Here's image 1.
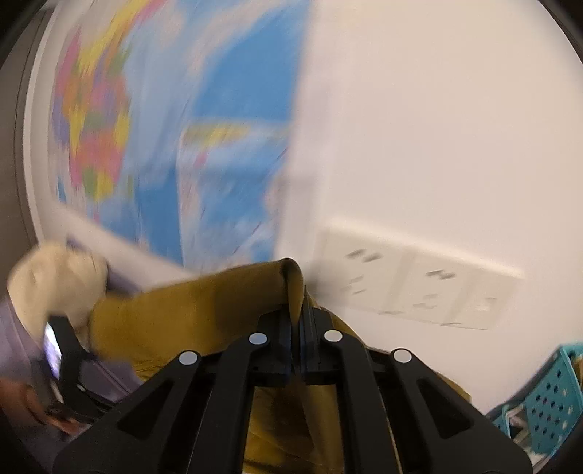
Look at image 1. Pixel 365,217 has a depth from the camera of 0.219 metres.
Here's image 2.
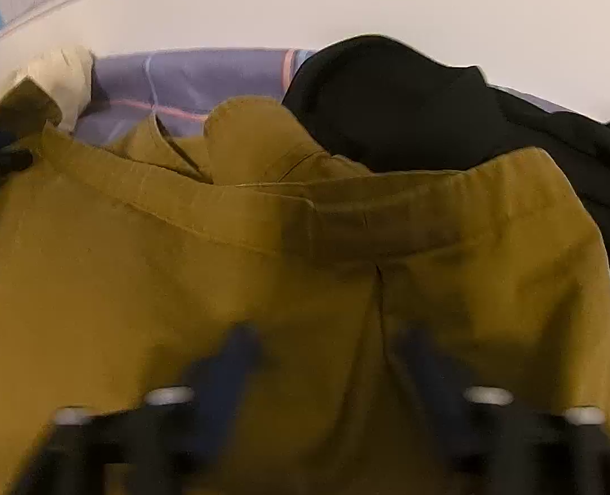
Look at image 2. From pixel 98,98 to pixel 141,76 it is 0.094 metres.
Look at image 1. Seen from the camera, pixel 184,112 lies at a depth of 0.223 metres.
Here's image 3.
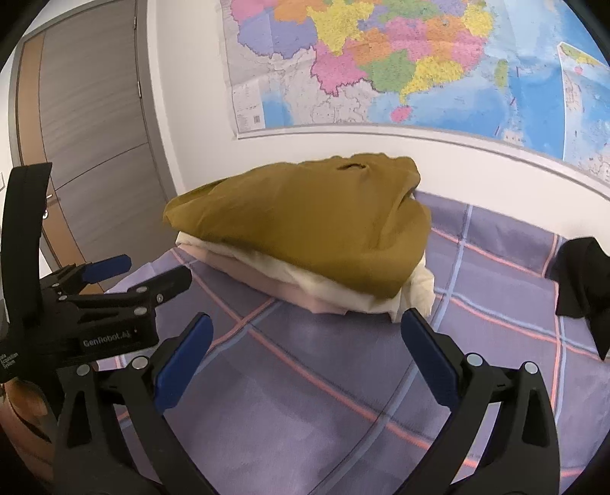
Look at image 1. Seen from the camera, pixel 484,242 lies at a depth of 0.186 metres.
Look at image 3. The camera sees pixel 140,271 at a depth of 0.346 metres.
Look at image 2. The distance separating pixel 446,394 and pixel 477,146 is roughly 0.116 metres.
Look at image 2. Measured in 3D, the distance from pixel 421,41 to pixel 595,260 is 0.200 metres.
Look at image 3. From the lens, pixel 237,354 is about 0.204 metres away.
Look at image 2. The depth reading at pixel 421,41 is 0.212 metres.
